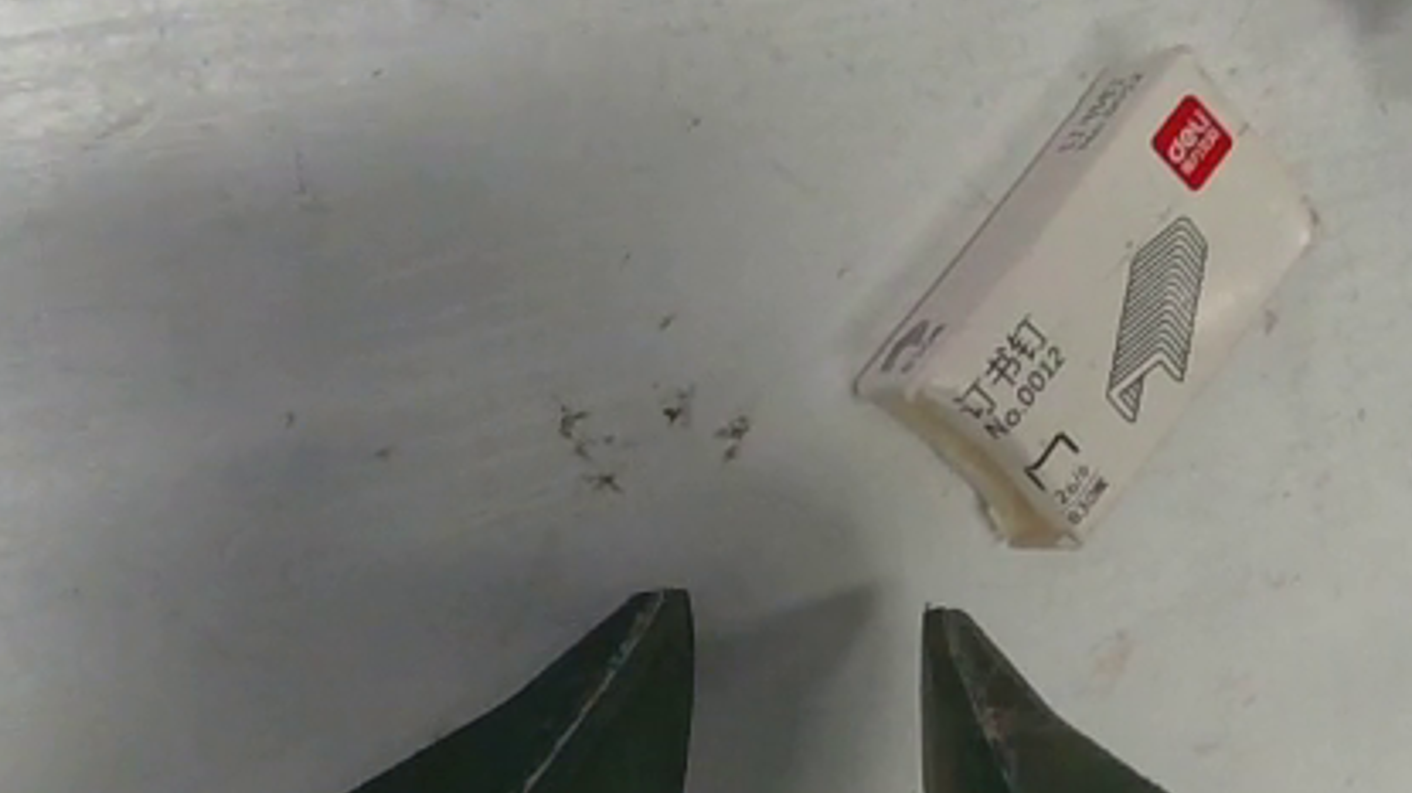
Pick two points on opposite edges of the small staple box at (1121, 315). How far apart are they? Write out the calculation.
Real span ≈ 3.1 cm
Edge pixels: (995, 212), (1200, 380)
Apparent span = √((1200 − 995)² + (380 − 212)²) = 265 px
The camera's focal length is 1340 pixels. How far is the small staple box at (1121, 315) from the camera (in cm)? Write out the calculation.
Depth = focal length × real span ÷ apparent span = 1340 × 3.1 ÷ 265 = 15.7 cm
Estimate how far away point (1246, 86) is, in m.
0.18
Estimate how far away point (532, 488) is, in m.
0.14
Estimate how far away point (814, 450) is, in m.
0.16
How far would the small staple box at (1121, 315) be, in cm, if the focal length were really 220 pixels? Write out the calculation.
Depth = focal length × real span ÷ apparent span = 220 × 3.1 ÷ 265 = 2.6 cm
